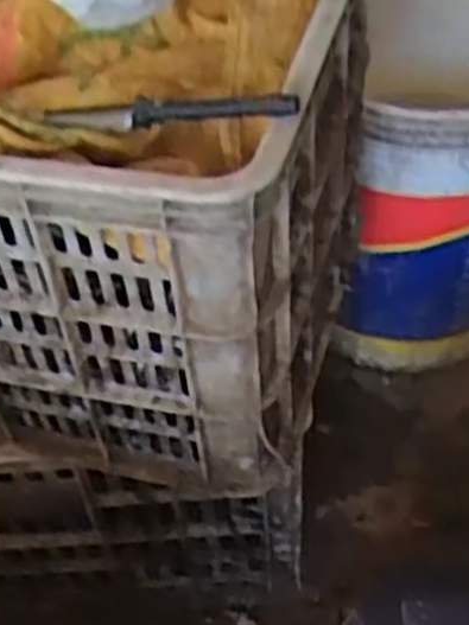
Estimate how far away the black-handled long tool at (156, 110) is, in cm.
53.7
